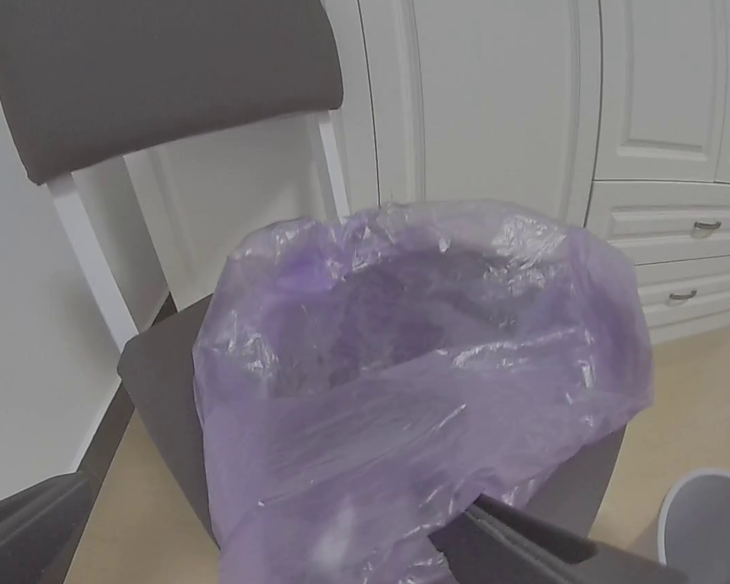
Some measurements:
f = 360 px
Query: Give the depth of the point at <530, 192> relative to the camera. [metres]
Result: 0.611 metres
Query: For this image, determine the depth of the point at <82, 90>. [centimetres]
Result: 20.0 centimetres
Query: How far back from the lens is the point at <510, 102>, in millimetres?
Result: 527 millimetres
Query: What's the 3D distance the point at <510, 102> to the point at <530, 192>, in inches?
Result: 6.1 inches
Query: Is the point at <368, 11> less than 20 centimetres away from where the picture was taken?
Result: no
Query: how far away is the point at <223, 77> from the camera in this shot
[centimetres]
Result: 30.0 centimetres
